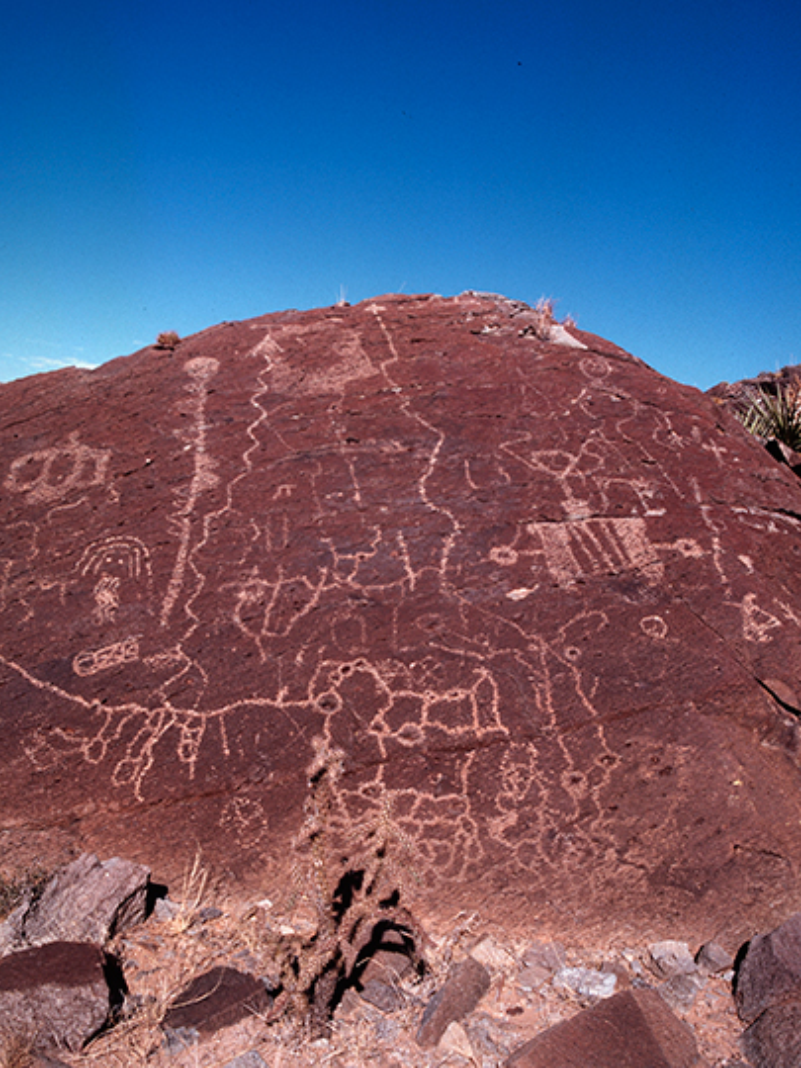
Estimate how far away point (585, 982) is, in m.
3.00
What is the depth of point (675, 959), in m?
3.11
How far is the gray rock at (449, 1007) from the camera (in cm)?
286.5
